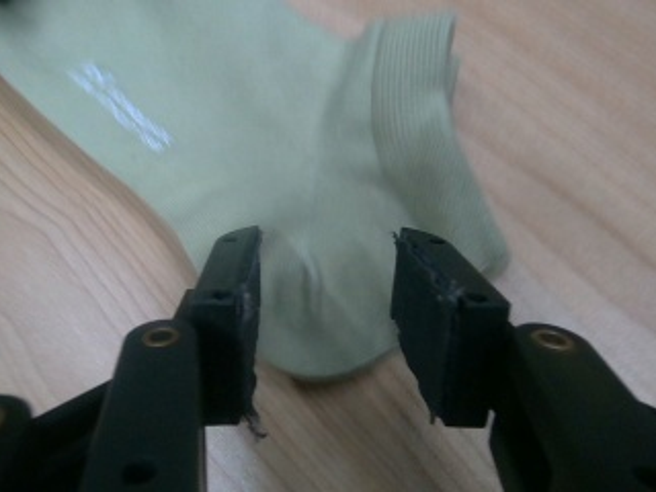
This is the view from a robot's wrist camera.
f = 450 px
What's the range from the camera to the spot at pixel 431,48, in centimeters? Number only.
11.1

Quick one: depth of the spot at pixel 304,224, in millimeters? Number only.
103

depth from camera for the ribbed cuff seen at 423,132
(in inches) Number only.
4.0

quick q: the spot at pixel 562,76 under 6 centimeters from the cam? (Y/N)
N

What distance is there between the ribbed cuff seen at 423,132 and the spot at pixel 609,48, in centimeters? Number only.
8.9

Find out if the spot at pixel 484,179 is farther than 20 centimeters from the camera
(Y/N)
N

